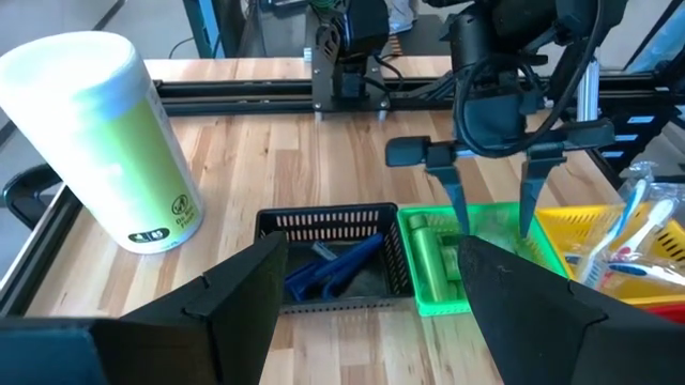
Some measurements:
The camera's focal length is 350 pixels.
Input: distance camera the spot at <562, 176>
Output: About 0.511 meters.
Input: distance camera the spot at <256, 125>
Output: About 0.573 meters.
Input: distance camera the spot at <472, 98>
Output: About 0.280 meters.
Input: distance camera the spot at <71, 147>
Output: About 0.280 meters.
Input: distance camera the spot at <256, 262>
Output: About 0.083 meters.
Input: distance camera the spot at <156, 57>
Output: About 2.394 meters.
